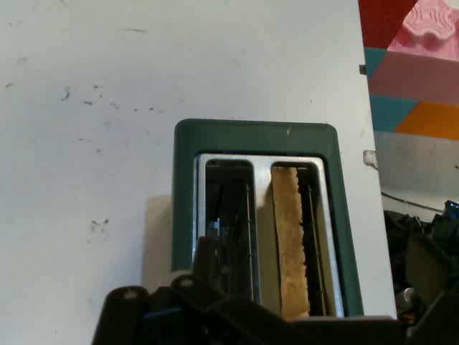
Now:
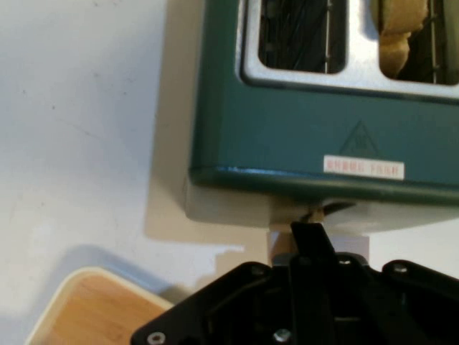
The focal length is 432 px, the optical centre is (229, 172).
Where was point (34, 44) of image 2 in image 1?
[41, 280]
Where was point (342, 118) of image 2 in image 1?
out of view
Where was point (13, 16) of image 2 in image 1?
[24, 258]
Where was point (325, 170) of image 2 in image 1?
out of view
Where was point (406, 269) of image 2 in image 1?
out of view
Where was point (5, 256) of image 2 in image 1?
out of view
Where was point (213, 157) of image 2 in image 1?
out of view
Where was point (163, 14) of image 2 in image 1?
[141, 243]
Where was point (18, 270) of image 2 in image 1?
out of view
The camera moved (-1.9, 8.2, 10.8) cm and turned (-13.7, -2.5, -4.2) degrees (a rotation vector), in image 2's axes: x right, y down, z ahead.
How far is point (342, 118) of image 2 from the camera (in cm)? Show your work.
Match in image 1: out of view, so can't triangulate
Depth ≈ 16.2 cm
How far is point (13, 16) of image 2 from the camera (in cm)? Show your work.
Match in image 1: (24, 258)
Lens distortion: small
Without the rotation = (24, 258) rotated by (13.7, 2.5, 4.2) degrees = (48, 139)
Shift in y = 139 - 16 = 123 px
Pixels from centre = 139 - 172 = -33 px
Depth = (focal length · move down - pixels from centre · move ahead) / shift = (432 · 8.2 - (-33) · 10.8) / 123 = (3542.4 - (-356.4)) / 123 = 3898.8 / 123 = 31.7 cm
